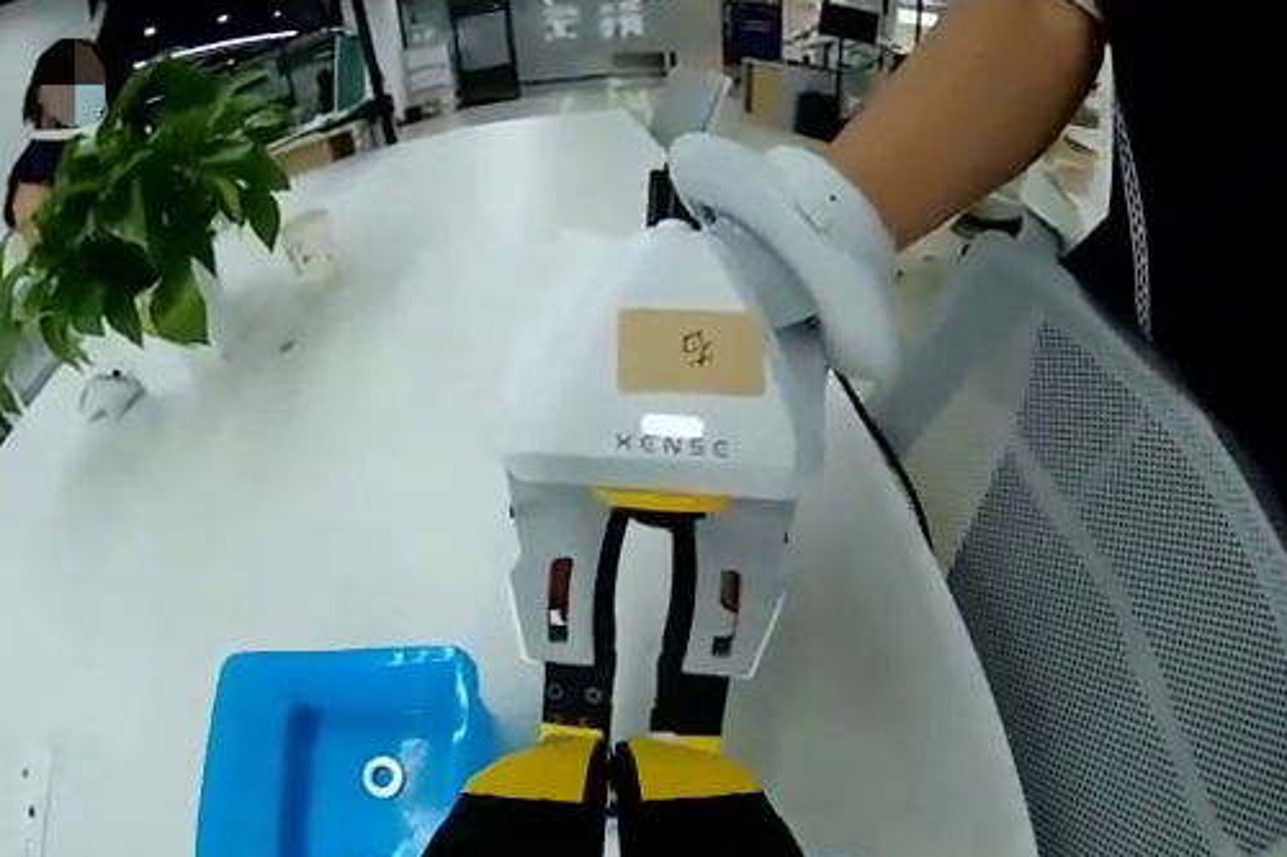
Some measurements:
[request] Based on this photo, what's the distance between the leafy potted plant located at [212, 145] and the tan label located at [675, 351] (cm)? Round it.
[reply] I'd say 50 centimetres.
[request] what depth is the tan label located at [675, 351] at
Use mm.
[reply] Around 89 millimetres.
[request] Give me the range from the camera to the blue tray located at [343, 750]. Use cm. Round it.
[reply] It's about 21 centimetres away.
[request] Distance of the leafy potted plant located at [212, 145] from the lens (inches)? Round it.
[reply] Roughly 12 inches from the viewpoint.
